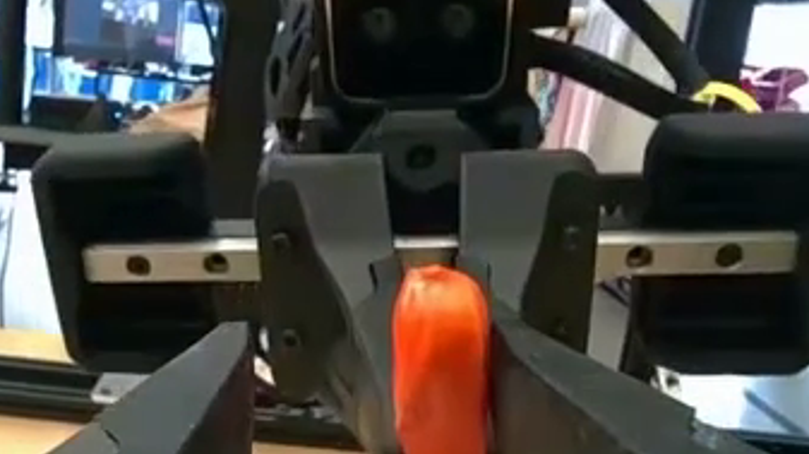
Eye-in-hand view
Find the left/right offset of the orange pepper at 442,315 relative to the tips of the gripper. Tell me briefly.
Close to 0.8 cm right.
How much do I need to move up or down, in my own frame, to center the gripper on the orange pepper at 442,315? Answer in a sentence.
You need 1.2 cm up.
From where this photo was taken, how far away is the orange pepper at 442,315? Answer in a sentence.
Its depth is about 10.0 cm.
